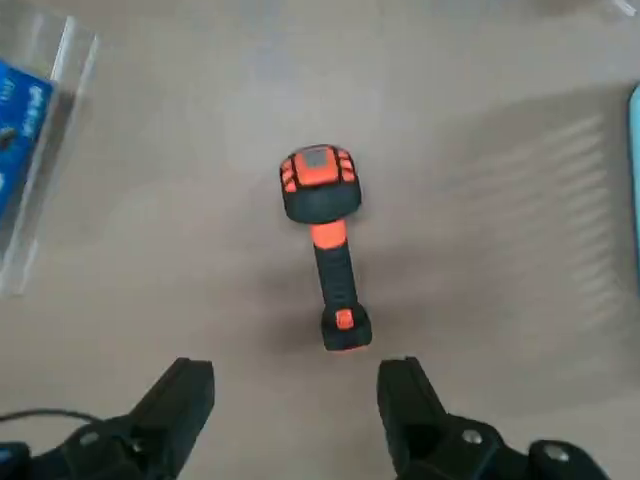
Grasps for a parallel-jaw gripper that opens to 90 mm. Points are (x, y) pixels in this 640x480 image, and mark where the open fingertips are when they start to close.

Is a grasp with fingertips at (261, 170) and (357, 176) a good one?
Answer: No

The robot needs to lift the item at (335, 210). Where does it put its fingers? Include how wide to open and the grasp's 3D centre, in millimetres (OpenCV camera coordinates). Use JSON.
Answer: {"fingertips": [[303, 253], [358, 243]], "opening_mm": 53, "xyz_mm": [8, 4, 368]}

